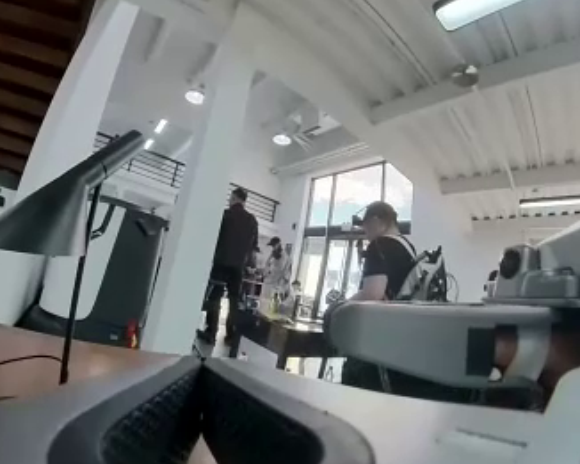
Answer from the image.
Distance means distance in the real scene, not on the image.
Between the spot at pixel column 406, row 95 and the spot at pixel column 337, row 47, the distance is 0.8 metres.
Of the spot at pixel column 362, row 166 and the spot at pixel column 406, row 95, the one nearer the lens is the spot at pixel column 406, row 95.
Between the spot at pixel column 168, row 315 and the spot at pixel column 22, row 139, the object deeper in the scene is the spot at pixel column 22, row 139.
